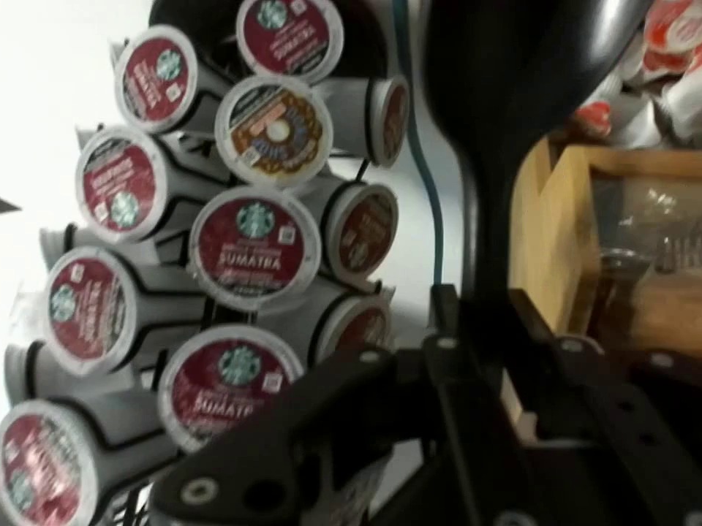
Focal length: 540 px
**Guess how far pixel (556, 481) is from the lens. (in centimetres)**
8.6 centimetres.

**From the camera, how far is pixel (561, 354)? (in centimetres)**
12.0 centimetres.

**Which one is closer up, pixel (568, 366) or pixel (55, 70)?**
Pixel (568, 366).

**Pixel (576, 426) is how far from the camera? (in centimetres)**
10.0 centimetres.

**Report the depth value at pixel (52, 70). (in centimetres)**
39.2 centimetres.

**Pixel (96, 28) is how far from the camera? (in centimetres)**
35.0 centimetres.

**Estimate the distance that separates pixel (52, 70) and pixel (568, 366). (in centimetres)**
41.1 centimetres.

